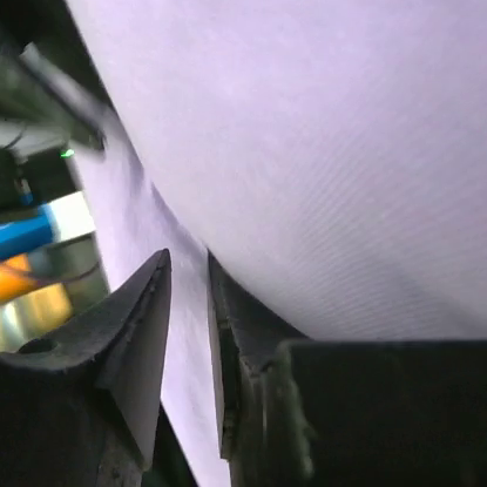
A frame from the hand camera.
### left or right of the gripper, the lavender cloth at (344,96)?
right

